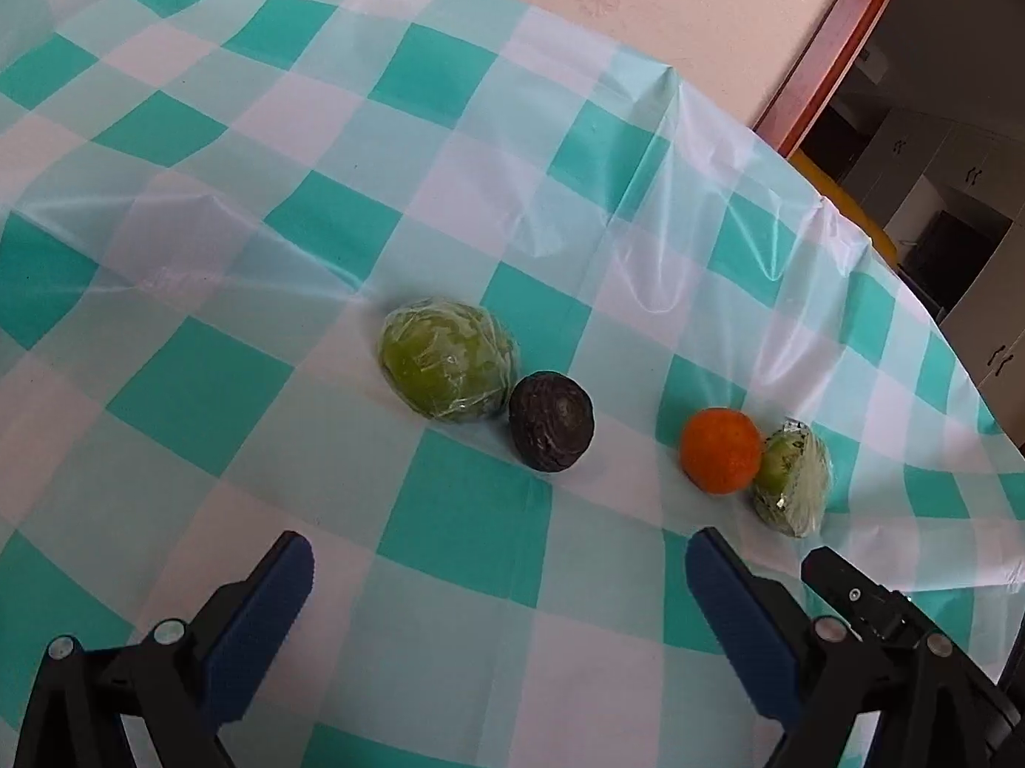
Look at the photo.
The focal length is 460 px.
**Before the grasp: does the wrapped green fruit seen at x=448, y=360 fit within a 2.4 cm grip aperture?
[a] No [b] Yes**
a

**Report the point-to-point distance between the teal-and-white checked cloth seen at x=444, y=543 and the wrapped green fruit seen at x=448, y=360.
[a] 6.7 cm [b] 4.6 cm**
a

**Distance of the orange seen at x=719, y=451 from the lens?
[a] 20.4 cm [b] 41.2 cm**
a

